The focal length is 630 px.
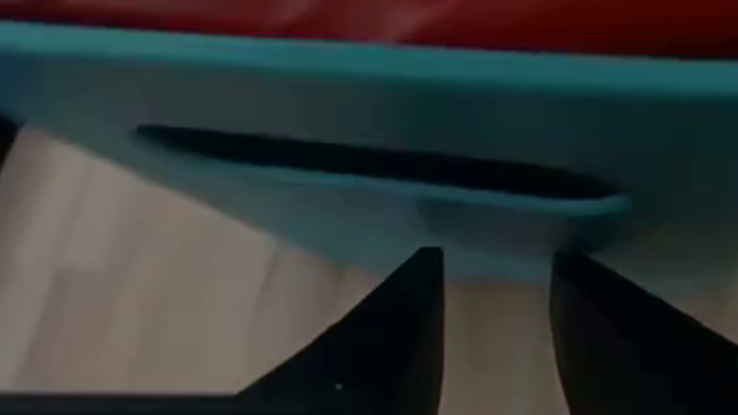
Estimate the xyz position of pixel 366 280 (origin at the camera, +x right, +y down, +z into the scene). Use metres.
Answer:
(0.000, 0.019, 0.168)

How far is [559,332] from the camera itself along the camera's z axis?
0.318 feet

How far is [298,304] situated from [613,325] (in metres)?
0.109

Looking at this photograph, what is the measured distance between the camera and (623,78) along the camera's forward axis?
0.043 meters

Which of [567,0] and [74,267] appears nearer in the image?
[567,0]

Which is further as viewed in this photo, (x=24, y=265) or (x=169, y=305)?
(x=24, y=265)

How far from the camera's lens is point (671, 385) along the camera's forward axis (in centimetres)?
6.1

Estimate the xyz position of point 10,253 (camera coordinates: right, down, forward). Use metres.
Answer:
(-0.110, 0.014, 0.210)

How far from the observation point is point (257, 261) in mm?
181

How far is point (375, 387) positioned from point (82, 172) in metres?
0.180

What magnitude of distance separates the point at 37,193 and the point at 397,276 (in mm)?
166

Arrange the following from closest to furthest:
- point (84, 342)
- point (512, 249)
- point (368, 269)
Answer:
point (512, 249)
point (368, 269)
point (84, 342)

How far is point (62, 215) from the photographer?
0.689ft

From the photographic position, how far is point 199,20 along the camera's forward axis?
0.067 metres

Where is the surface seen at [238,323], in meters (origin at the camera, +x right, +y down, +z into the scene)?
(-0.034, 0.031, 0.175)

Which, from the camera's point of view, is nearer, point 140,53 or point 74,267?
point 140,53

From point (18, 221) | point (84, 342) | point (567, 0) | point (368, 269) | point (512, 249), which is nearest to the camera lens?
point (567, 0)

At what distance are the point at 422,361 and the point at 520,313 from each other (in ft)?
0.273

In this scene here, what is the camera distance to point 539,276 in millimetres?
140

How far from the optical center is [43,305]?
19.8 cm

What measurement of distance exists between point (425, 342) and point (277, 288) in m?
0.105

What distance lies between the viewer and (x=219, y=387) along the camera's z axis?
170mm
